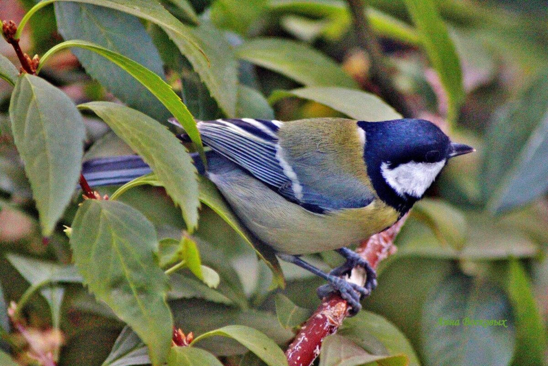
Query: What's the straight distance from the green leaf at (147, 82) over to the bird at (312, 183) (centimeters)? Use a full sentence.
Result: The 3D distance between the green leaf at (147, 82) and the bird at (312, 183) comes to 8.8 centimeters.
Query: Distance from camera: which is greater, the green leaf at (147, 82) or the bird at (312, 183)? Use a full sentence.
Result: Ranking the green leaf at (147, 82) and the bird at (312, 183) by depth, the farther comes out as the bird.
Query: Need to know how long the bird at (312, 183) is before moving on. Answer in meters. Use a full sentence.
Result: Along its longest axis, the bird at (312, 183) measures 0.143 meters.
